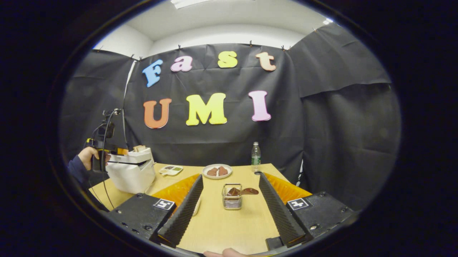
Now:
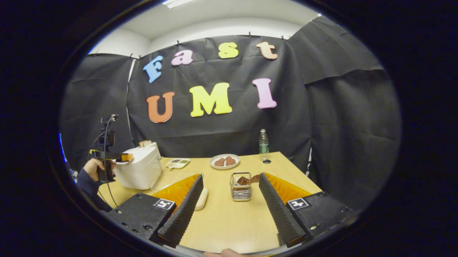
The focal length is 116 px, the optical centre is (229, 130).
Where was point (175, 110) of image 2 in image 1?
[171, 117]
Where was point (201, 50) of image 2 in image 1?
[201, 57]
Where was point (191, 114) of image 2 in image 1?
[187, 122]
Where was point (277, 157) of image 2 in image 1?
[268, 168]
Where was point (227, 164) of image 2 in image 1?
[219, 173]
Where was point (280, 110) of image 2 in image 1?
[274, 123]
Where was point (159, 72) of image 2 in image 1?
[157, 77]
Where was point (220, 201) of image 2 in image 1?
[212, 209]
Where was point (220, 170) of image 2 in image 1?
[213, 180]
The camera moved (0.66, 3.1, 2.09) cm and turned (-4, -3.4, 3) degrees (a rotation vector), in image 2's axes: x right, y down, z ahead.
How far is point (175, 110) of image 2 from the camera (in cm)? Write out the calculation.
Match in image 1: (171, 117)
Lens distortion: too large to triangulate
Estimated depth ≈ 94.0 cm
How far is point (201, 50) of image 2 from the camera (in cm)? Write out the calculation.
Match in image 1: (201, 57)
Lens distortion: too large to triangulate
Estimated depth ≈ 87.5 cm
